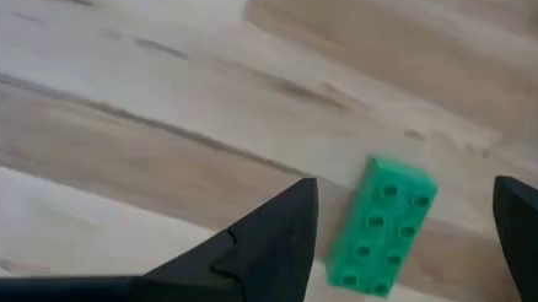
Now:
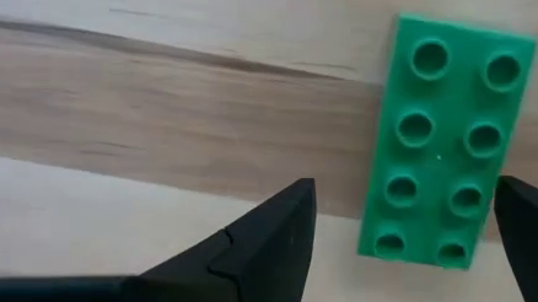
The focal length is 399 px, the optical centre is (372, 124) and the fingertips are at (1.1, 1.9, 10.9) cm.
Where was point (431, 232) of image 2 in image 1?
[372, 276]
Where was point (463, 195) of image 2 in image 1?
[392, 258]
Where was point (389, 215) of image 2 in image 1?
[352, 265]
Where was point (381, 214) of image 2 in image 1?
[347, 263]
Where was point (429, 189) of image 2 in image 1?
[375, 253]
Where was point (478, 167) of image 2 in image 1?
[402, 245]
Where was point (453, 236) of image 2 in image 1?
[383, 279]
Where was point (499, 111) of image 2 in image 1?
[416, 217]
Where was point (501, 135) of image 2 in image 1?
[415, 232]
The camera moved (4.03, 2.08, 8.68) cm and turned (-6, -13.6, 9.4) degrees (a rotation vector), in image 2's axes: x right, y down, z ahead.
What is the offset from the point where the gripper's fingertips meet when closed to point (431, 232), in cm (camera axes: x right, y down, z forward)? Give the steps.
Same point in image 1: (372, 276)
Lens distortion: small
Corrected for the turn = (372, 276) rotated by (6, 13.6, -9.4) degrees = (488, 224)
Shift in x = 488 − 431 = 57 px
Pixels from centre = 488 − 372 = 116 px
Depth = (focal length × move right − pixels from centre × move ahead) ÷ shift = (399 × 4.03 − 116 × 8.68) ÷ 57 = (1607.97 − 1006.88) ÷ 57 = 601.09 ÷ 57 = 10.5 cm
Right of the camera = (x − centre x) × depth ÷ focal length = (431 − 372) × 10.5 ÷ 399 = 1.6 cm
Down from the camera = (y − centre y) × depth ÷ focal length = (232 − 124) × 10.5 ÷ 399 = 2.8 cm
From the fingertips = (right, down, depth) − fingertips = (1.6, 2.8, 10.5) − (1.1, 1.9, 10.9) = (0.5, 0.9, -0.4) cm
Would closing now pinch that exact spot? yes
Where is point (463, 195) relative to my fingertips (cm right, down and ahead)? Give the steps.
Same point in image 1: (392, 258)
Lens distortion: small
Corrected for the turn = (392, 258) rotated by (6, 13.6, -9.4) degrees = (507, 205)
Shift in x = 507 − 463 = 44 px
Pixels from centre = 507 − 372 = 135 px
Depth = (focal length × move right − pixels from centre × move ahead) ÷ shift = (399 × 4.03 − 135 × 8.68) ÷ 44 = (1607.97 − 1171.8) ÷ 44 = 436.17 ÷ 44 = 9.9 cm
Right of the camera = (x − centre x) × depth ÷ focal length = (463 − 372) × 9.9 ÷ 399 = 2.3 cm
Down from the camera = (y − centre y) × depth ÷ focal length = (195 − 124) × 9.9 ÷ 399 = 1.8 cm
From the fingertips = (right, down, depth) − fingertips = (2.3, 1.8, 9.9) − (1.1, 1.9, 10.9) = (1.2, -0.1, -1.0) cm
Would closing now pinch that exact spot? yes
